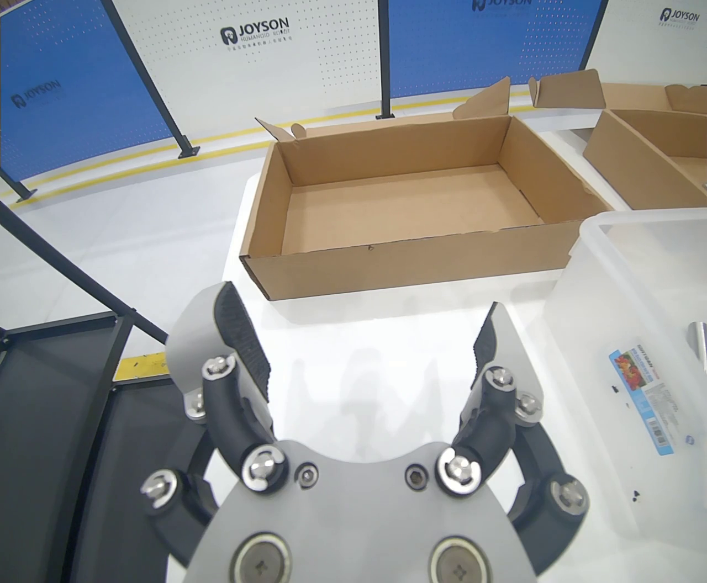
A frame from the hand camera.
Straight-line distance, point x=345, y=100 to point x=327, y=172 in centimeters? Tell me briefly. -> Estimated: 172 cm.
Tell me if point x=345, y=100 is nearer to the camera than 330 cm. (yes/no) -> yes
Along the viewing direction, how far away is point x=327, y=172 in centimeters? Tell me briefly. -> Close to 37 cm.
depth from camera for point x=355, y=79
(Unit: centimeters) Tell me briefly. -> Maybe 162 cm.
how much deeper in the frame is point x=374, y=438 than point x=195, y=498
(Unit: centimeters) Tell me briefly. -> Roughly 12 cm.
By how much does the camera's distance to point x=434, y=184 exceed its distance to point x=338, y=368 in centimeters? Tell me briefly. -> Around 13 cm, I think.
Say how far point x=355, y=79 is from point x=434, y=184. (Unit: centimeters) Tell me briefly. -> About 174 cm.
